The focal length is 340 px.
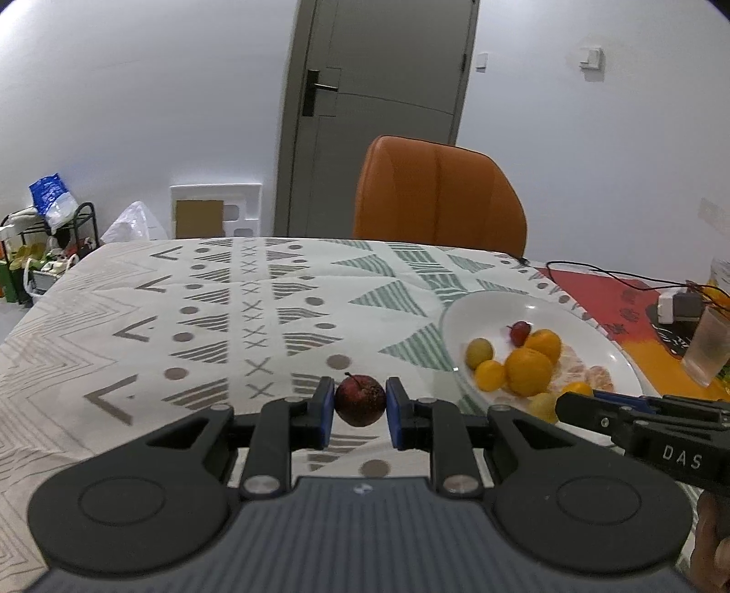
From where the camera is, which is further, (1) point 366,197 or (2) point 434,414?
(1) point 366,197

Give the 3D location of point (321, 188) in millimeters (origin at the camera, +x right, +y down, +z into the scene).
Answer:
(-200, -568, 1590)

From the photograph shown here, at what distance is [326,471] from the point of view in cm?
18.5

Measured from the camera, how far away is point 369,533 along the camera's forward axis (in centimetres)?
4.7

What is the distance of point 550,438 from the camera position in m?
0.074

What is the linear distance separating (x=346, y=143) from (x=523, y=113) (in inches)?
32.54

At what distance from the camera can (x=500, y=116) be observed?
4.078 ft

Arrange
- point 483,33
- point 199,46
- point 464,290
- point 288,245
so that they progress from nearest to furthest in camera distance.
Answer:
1. point 464,290
2. point 288,245
3. point 199,46
4. point 483,33

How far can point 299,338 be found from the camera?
27.4cm

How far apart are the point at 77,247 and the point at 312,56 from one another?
1.456 meters

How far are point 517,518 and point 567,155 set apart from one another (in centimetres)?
124.1

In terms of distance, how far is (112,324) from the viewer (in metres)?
0.254

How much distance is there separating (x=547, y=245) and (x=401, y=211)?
2.260 feet

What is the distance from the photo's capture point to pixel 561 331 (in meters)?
0.317

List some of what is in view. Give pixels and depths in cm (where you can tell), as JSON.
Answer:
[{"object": "glass", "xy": [710, 347]}, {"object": "white plate", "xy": [475, 310], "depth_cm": 31.2}, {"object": "cable", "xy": [607, 274]}, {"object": "small dark red fruit", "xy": [359, 400], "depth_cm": 12.9}, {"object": "orange chair", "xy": [438, 196], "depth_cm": 77.9}]

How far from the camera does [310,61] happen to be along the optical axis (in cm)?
124.4

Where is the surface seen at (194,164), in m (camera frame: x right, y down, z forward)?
(-0.793, -0.662, 1.367)

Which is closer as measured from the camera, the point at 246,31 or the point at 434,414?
the point at 434,414
